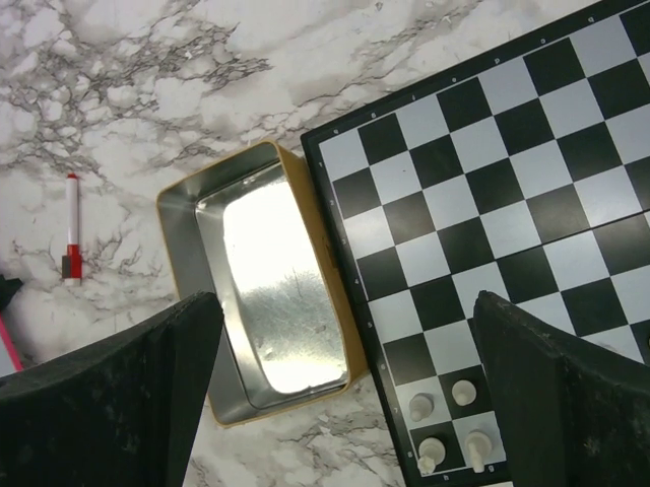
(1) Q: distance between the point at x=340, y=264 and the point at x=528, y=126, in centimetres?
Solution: about 16.5cm
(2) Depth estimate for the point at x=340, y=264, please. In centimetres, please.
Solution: about 33.5cm
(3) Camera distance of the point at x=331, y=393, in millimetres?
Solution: about 300mm
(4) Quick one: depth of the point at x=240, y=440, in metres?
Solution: about 0.377m
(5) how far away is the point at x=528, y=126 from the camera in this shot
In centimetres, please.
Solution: about 28.9cm
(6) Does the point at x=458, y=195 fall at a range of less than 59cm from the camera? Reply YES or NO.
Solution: YES
